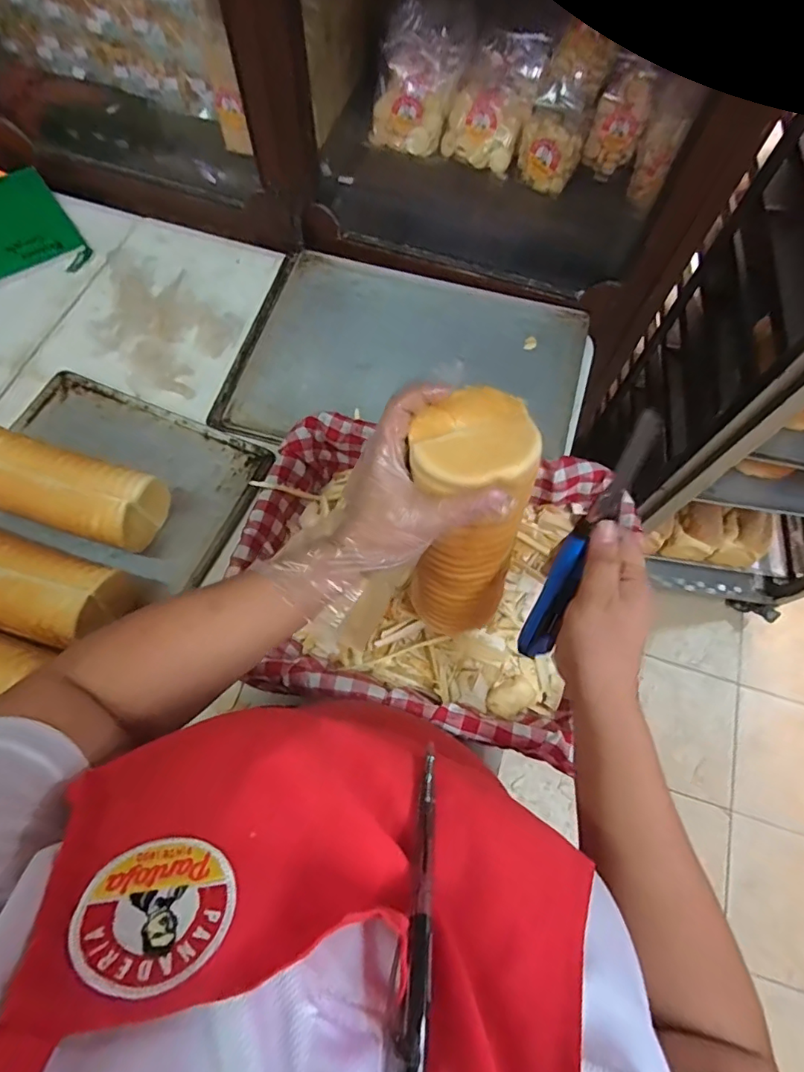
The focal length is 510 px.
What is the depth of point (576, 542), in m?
0.359
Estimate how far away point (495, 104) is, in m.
0.692
